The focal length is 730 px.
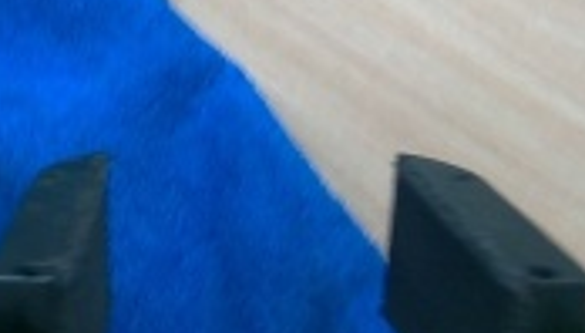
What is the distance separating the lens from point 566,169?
19.4 cm

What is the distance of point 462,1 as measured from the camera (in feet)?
0.739

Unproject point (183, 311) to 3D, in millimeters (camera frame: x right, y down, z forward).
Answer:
(-22, 29, 144)

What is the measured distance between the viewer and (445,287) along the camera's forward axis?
0.281ft

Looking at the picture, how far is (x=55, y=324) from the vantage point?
6.7 centimetres

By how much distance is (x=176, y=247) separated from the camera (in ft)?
0.505

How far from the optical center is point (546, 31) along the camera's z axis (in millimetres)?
222

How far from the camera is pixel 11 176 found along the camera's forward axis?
148 mm

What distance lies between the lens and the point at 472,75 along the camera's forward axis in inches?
8.22

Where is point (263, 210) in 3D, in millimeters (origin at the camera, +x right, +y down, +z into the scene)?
(-6, 9, 154)

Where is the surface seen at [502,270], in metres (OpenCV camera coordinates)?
(0.020, 0.010, 0.076)

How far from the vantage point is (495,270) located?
76 millimetres

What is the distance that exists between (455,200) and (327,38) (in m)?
0.128

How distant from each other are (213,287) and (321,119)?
0.064 metres

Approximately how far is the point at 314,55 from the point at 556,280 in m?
0.141
